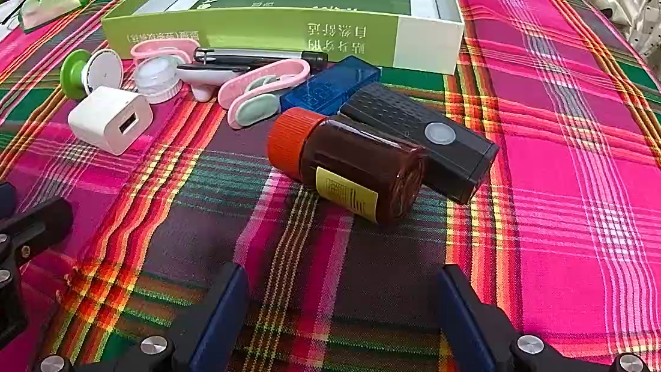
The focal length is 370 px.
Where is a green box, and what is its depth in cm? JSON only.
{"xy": [422, 39], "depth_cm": 19.2}
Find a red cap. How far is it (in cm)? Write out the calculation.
Pixel: (292, 129)
Endpoints: (279, 169), (303, 108)
Apparent span = sqrt((303 - 279)**2 + (169 - 108)**2) = 66 px
Physical span ~ 2.5 cm
Depth = focal length * physical span / apparent span = 370 * 2.5 / 66 = 14.0 cm
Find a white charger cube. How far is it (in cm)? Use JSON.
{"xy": [108, 118], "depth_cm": 15.3}
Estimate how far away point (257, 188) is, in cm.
15.1
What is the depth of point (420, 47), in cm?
19.6
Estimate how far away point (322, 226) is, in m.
0.139
